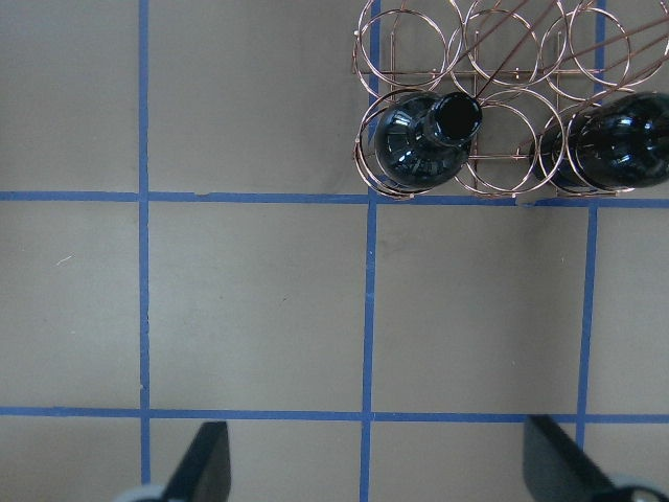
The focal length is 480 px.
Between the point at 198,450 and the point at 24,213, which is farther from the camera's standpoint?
the point at 24,213

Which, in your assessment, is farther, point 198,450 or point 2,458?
point 2,458

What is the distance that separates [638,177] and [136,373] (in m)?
0.516

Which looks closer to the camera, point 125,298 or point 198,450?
point 198,450

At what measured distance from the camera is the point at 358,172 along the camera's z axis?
1.692 feet

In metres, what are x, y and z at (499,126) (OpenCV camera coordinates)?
(0.168, -0.130, 0.513)

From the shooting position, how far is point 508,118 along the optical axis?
1.682 feet

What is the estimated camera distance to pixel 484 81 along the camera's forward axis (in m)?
0.508

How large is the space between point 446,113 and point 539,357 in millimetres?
370

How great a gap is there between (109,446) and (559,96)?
62.3cm

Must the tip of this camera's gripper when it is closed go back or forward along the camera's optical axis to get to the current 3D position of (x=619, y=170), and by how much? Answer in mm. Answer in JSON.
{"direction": "forward", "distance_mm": 203}

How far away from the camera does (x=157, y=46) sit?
0.505m

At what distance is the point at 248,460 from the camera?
54.1cm

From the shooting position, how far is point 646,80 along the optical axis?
1.533 feet

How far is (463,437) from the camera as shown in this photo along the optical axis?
53.9cm

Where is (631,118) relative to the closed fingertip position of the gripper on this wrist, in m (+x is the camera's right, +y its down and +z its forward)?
(0.201, -0.154, 0.190)

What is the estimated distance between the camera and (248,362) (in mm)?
532

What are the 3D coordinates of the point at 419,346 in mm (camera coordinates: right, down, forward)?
(87, 109, 531)

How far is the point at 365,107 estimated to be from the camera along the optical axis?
511mm

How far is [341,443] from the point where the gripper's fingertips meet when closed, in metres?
0.412

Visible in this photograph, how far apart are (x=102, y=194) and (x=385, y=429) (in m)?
0.401

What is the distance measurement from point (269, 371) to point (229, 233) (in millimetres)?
158

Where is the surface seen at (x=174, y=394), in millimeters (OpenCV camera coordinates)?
(-185, 163, 534)

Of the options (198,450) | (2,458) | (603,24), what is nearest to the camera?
(198,450)

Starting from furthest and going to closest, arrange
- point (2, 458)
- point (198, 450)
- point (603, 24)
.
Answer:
point (2, 458) → point (603, 24) → point (198, 450)

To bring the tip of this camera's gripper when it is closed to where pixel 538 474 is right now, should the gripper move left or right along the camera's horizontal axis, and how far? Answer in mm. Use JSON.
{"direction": "right", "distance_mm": 44}

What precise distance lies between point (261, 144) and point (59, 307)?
11.20 inches
